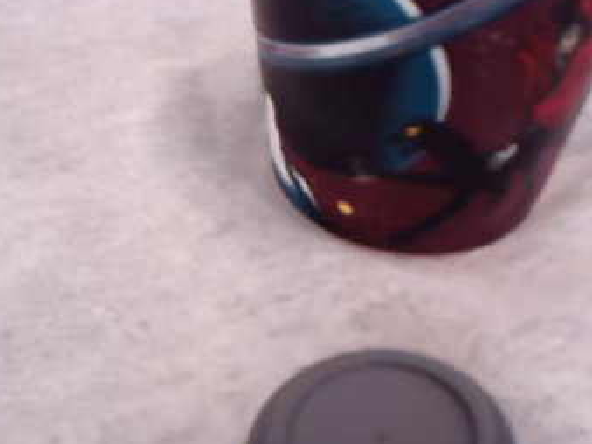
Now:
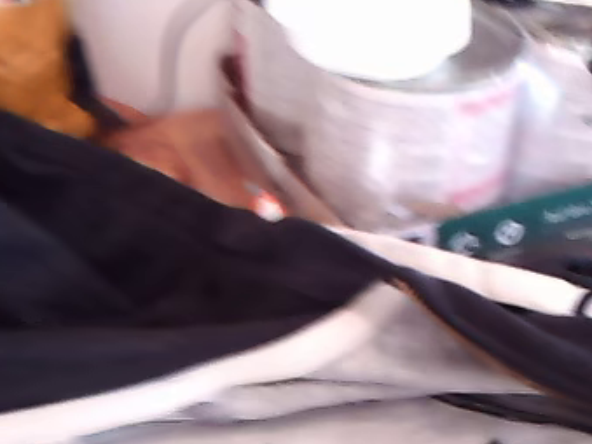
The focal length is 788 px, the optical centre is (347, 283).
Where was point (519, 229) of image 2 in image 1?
out of view
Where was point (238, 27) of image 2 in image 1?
out of view
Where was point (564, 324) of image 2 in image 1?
out of view
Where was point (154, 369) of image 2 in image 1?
out of view
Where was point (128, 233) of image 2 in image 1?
out of view
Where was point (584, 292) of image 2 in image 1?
out of view
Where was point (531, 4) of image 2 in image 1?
out of view
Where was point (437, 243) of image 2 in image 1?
out of view
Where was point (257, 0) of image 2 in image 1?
out of view
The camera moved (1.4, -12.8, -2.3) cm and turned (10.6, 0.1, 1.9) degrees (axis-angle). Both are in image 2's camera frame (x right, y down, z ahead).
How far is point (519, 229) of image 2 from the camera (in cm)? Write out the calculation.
Same point in image 1: out of view, so can't triangulate
Estimated depth ≈ 39.3 cm
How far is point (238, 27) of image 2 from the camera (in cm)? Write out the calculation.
Same point in image 1: out of view, so can't triangulate
Estimated depth ≈ 42.1 cm
